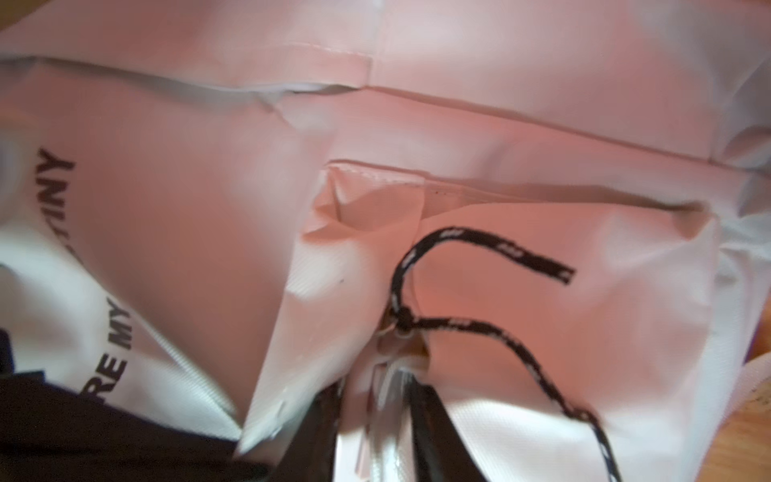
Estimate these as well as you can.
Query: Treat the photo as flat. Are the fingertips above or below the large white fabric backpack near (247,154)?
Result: Below.
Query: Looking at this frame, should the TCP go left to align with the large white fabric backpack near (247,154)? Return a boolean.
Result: True
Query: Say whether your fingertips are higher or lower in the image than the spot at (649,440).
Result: Higher.
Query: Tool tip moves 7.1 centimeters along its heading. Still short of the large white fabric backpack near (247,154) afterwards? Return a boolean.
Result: False
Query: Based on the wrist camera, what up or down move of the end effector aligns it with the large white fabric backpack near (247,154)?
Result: 6.6 centimeters up.
